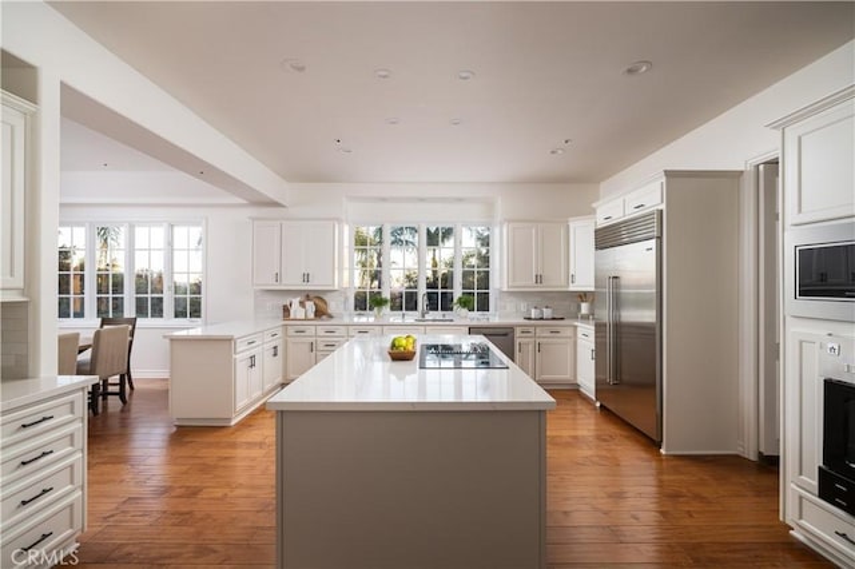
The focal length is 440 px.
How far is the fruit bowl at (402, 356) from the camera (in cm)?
273.1
